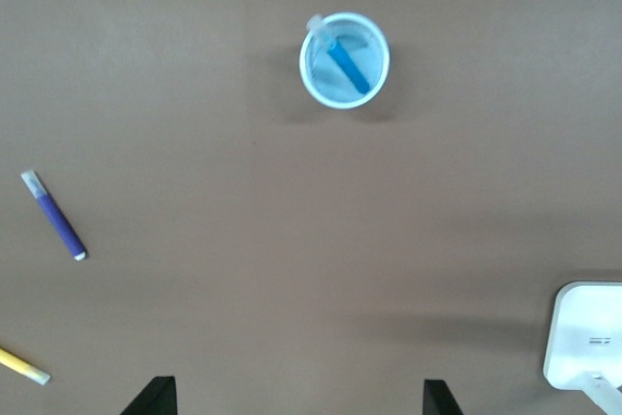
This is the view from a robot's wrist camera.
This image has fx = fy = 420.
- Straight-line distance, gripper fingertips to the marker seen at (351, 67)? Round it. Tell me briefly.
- 39 cm in a straight line.
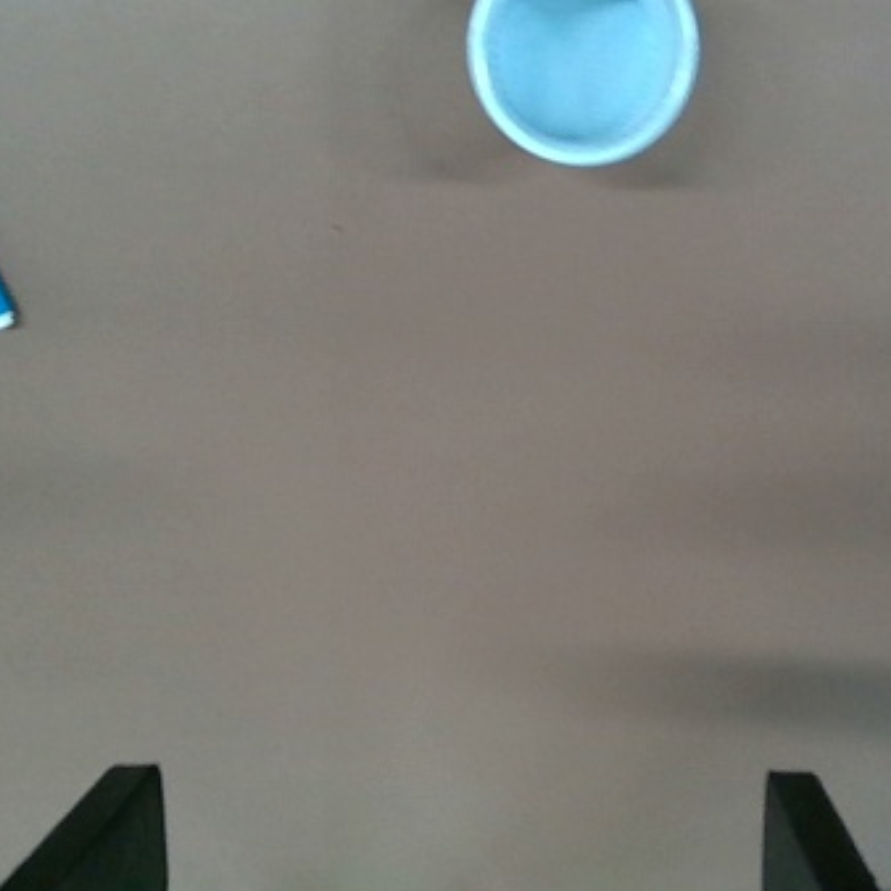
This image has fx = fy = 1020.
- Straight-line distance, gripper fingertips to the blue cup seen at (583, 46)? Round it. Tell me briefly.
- 41 cm in a straight line.
